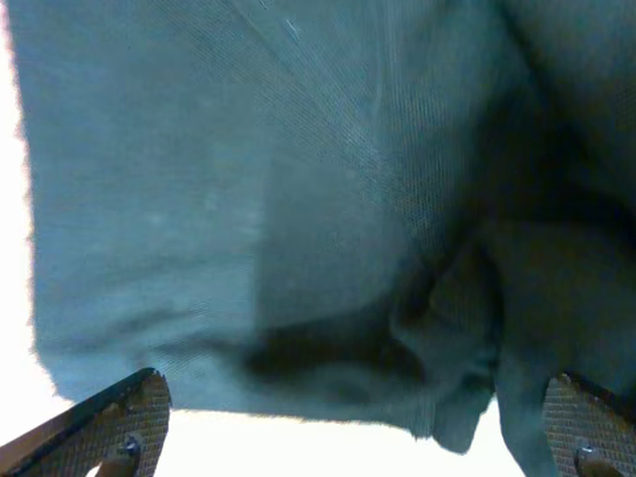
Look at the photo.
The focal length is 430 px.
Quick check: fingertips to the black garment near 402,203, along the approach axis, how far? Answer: ~1.7 inches.
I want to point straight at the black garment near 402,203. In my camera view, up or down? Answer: Up.
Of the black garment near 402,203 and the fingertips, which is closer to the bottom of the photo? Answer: The fingertips.
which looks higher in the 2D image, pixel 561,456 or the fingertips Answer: The fingertips.
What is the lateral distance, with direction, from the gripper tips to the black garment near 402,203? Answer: 0.5 inches right.
